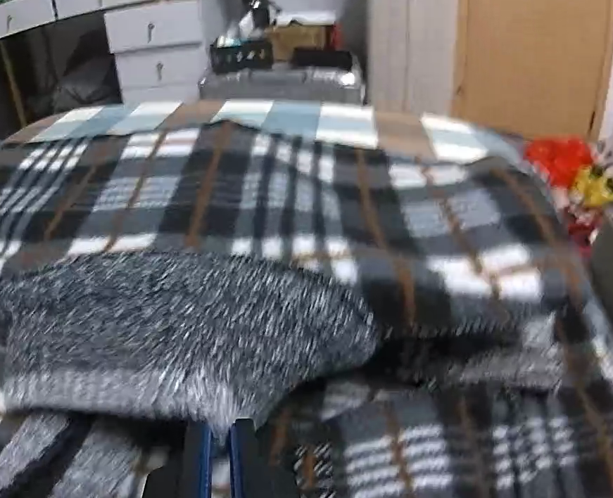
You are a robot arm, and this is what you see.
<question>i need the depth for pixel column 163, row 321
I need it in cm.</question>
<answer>14.7 cm</answer>
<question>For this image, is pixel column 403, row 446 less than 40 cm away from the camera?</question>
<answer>yes</answer>
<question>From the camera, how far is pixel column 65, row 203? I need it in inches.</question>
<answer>9.4 in</answer>
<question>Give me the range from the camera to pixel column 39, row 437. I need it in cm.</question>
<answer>14.1 cm</answer>
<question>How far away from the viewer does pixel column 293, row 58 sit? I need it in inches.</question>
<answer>45.5 in</answer>
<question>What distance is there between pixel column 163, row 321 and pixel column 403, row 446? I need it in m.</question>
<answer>0.106 m</answer>
